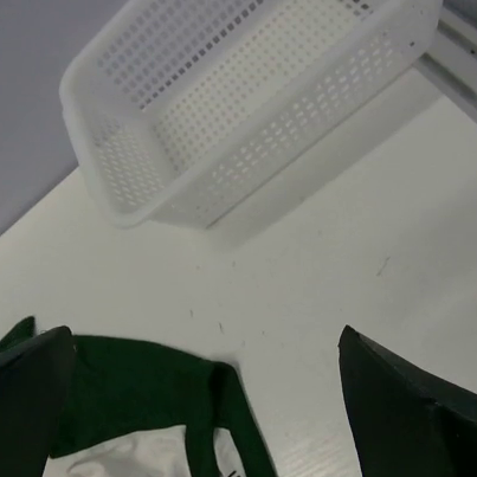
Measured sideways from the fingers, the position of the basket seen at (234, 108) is 18 millimeters right.
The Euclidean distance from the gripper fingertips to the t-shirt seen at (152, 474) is 302 millimeters.
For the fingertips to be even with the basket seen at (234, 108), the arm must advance 392 millimeters.
